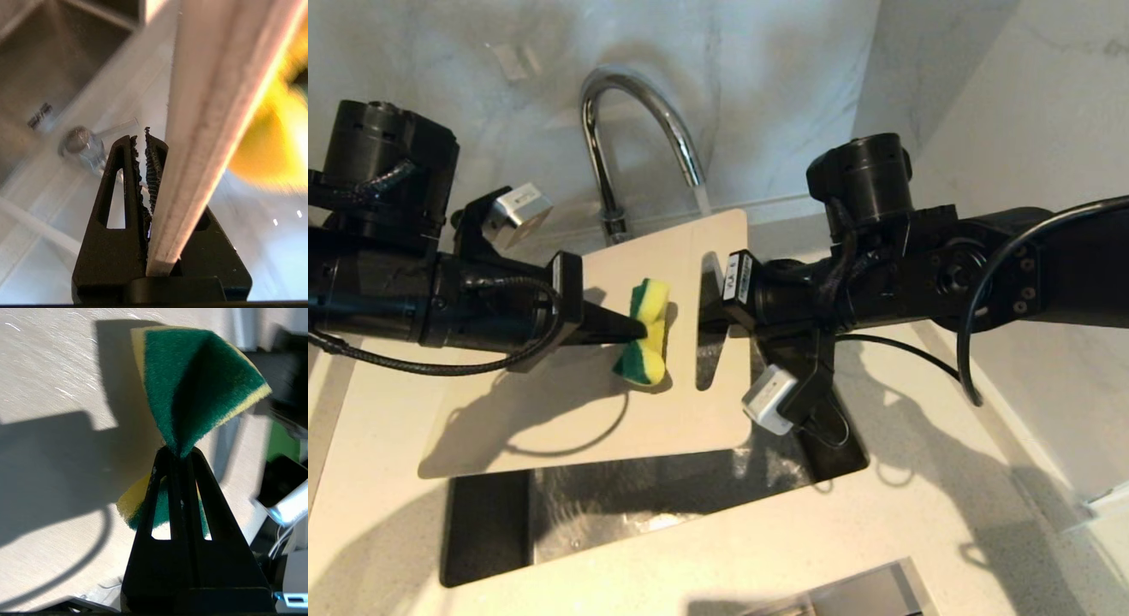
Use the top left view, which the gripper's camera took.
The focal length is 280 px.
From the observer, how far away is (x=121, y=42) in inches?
19.89

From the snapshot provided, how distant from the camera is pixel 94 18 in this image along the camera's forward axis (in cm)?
52.1

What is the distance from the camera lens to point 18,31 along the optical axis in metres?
0.485

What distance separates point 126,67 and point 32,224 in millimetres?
335

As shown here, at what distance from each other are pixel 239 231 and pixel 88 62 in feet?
1.296

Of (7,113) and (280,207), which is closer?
(7,113)

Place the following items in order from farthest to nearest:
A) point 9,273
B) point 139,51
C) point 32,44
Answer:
point 139,51
point 32,44
point 9,273

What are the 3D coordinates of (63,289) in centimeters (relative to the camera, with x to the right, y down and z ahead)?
(-14.6, 21.8, 42.5)

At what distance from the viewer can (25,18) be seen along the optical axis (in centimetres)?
49.5

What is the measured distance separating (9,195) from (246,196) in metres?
0.399

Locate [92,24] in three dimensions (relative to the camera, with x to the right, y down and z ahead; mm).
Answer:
(-119, -247, 514)

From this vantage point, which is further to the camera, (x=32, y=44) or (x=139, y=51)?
(x=139, y=51)

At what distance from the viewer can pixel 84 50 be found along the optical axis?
491mm

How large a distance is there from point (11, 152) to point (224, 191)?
370 mm

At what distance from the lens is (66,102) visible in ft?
1.483

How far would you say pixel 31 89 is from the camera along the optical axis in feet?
1.479

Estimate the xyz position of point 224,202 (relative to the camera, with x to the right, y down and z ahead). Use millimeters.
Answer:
(121, 86, 508)

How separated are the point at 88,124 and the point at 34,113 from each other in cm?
9.9

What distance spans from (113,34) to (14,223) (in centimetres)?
38.5

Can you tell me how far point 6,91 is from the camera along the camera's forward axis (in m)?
0.442

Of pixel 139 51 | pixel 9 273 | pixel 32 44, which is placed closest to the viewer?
pixel 9 273

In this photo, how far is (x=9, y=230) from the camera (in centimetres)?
43.5
